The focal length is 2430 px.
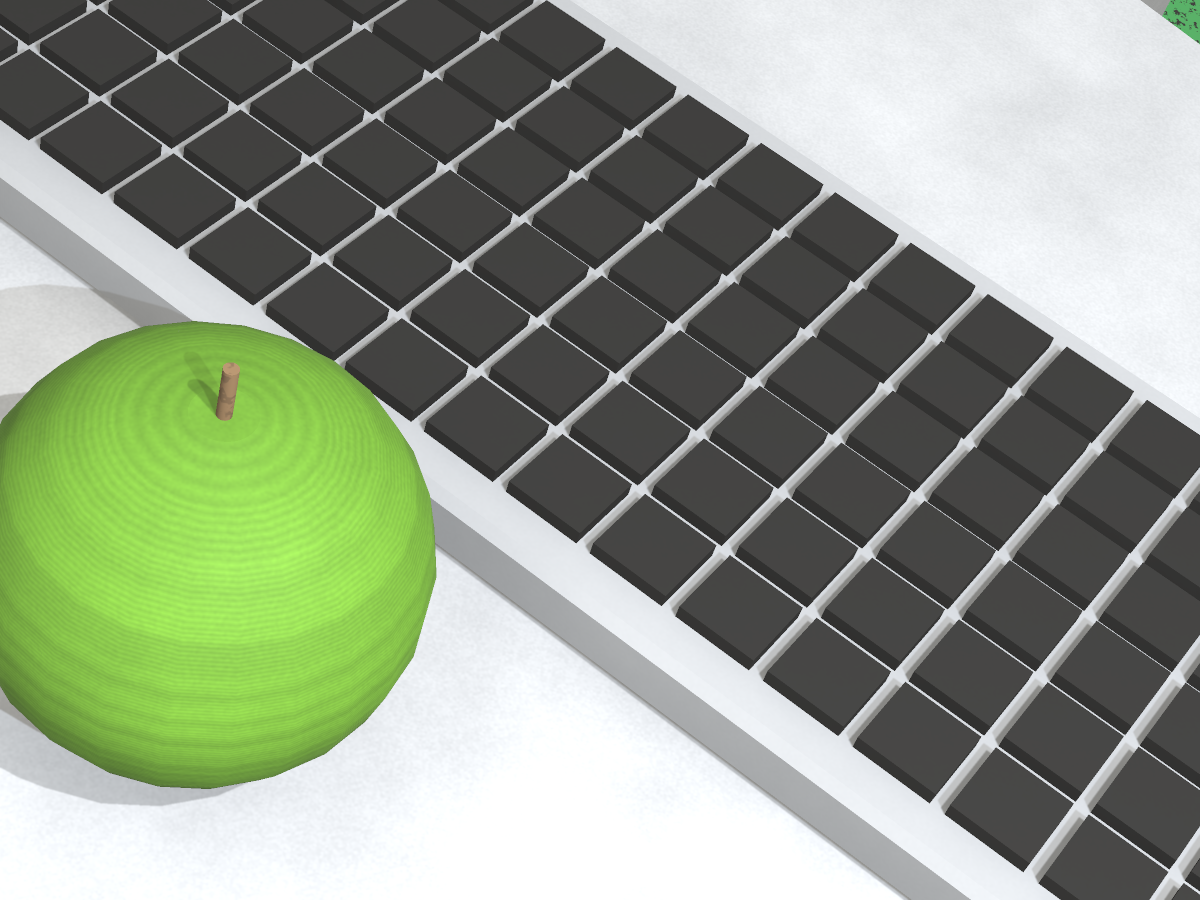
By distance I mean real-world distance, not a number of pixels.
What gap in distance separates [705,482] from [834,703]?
50 mm

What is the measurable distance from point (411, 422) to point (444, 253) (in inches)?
1.74

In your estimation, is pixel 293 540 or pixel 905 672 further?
pixel 905 672

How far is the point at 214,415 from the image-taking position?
1.174ft

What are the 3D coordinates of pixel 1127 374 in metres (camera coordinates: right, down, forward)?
(0.106, -0.015, 0.487)

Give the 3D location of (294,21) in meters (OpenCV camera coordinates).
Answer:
(-0.062, -0.087, 0.496)

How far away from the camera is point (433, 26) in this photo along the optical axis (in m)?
0.504

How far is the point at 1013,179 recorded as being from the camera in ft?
1.775

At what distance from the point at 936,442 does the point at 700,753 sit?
0.080m

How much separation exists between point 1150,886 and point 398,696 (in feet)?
0.427

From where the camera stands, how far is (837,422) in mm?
457

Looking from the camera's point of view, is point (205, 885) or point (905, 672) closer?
point (205, 885)

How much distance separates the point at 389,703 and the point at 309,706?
0.176 ft

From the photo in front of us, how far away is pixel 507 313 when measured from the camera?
456mm

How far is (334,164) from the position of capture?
1.550ft

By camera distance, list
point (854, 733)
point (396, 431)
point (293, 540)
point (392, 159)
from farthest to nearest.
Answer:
point (392, 159)
point (854, 733)
point (396, 431)
point (293, 540)

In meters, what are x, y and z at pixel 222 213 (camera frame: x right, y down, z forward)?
(-0.071, -0.045, 0.459)

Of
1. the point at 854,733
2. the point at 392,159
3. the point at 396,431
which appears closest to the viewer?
the point at 396,431

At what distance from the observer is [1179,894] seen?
404 mm

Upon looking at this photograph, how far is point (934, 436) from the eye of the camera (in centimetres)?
46.0

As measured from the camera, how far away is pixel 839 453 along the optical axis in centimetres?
45.2

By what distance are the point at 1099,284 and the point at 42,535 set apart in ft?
0.853

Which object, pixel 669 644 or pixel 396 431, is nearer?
pixel 396 431
